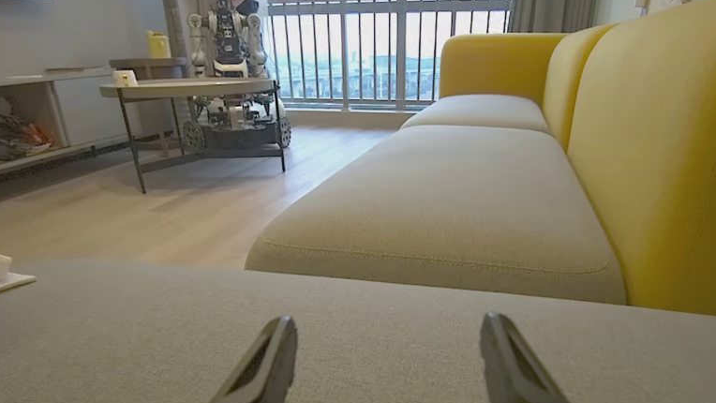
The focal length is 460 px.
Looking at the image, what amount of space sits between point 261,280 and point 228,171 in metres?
1.954

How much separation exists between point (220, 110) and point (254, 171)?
68.2cm

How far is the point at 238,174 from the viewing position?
225.9 centimetres

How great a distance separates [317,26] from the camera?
3.421 m

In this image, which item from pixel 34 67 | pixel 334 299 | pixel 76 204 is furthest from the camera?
pixel 34 67

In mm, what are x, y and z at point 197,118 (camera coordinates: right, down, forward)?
(-895, -460, 2704)

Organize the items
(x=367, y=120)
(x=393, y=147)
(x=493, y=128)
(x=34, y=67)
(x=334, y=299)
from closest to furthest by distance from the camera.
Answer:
(x=334, y=299), (x=393, y=147), (x=493, y=128), (x=34, y=67), (x=367, y=120)

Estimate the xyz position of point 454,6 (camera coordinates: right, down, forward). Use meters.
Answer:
(0.629, -1.253, 3.096)

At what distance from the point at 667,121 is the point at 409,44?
287.9cm

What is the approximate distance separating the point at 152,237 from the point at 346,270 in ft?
3.605

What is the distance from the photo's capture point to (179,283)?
0.473 meters

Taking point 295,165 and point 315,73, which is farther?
point 315,73

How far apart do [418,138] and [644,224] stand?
76.6 centimetres

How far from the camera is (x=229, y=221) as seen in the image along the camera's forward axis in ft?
5.427

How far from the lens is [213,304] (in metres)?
0.424

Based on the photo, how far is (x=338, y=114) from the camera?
11.317 feet

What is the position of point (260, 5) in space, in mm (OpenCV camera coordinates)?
(-669, -1348, 3380)

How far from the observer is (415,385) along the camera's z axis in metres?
0.300

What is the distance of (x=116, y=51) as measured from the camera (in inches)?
108.81

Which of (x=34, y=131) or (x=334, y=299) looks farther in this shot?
(x=34, y=131)

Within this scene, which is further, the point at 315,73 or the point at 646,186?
the point at 315,73

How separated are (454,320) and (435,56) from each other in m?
3.081

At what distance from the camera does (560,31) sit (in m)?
2.796
